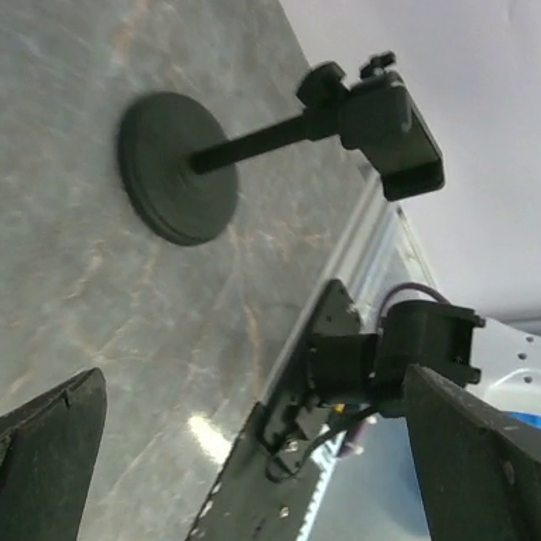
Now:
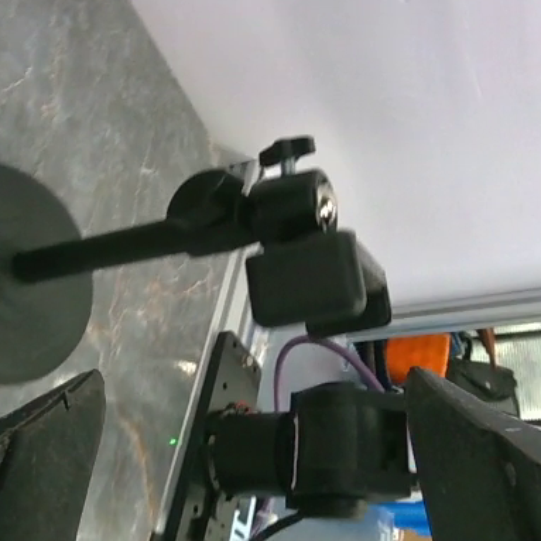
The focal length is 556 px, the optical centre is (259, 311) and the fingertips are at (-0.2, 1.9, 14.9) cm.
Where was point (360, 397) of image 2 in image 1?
[431, 307]
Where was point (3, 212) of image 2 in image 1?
[190, 126]
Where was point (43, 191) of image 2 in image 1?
[214, 123]
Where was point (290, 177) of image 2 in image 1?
[376, 78]
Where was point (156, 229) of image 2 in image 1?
[282, 127]
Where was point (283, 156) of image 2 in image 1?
[374, 67]
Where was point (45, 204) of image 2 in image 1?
[215, 131]
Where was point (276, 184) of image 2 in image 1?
[366, 83]
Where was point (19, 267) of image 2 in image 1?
[195, 163]
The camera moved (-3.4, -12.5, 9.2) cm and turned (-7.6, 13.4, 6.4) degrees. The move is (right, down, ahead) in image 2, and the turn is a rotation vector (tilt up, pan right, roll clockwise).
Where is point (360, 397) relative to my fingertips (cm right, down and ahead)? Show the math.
Same point in image 1: (431, 307)
Lens distortion: small
Without the rotation = (431, 307) rotated by (7.6, -13.4, -6.4) degrees = (292, 223)
Parallax in y = 223 - 397 = -174 px
Pixels from centre = 223 - 311 = -88 px
Depth = (focal length × move down - pixels from centre × move ahead) / parallax = (556 × (-12.5) - (-88) × 9.2) / (-174) = (-6950 - (-809.6)) / (-174) = -6140.4 / (-174) = 35.3 cm
Right of the camera = (x - centre x) × depth / focal length = (360 - 259) × 35.3 / 556 = 6.4 cm
Down from the camera = (y - centre y) × depth / focal length = (397 - 311) × 35.3 / 556 = 5.5 cm
From the fingertips = (right, down, depth) - fingertips = (6.4, 5.5, 35.3) - (-0.2, 1.9, 14.9) = (6.6, 3.6, 20.4) cm
If I closed now, would that point be between the fingertips? no
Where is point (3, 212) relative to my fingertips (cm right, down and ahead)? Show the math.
Same point in image 1: (190, 126)
Lens distortion: small
Without the rotation = (190, 126) rotated by (7.6, -13.4, -6.4) degrees = (15, 42)
Parallax in y = 42 - 212 = -170 px
Pixels from centre = 42 - 311 = -269 px
Depth = (focal length × move down - pixels from centre × move ahead) / parallax = (556 × (-12.5) - (-269) × 9.2) / (-170) = (-6950 - (-2474.8)) / (-170) = -4475.2 / (-170) = 26.3 cm
Right of the camera = (x - centre x) × depth / focal length = (3 - 259) × 26.3 / 556 = -12.1 cm
Down from the camera = (y - centre y) × depth / focal length = (212 - 311) × 26.3 / 556 = -4.7 cm
From the fingertips = (right, down, depth) - fingertips = (-12.1, -4.7, 26.3) - (-0.2, 1.9, 14.9) = (-11.9, -6.6, 11.4) cm
If I closed now, would that point be between the fingertips? no
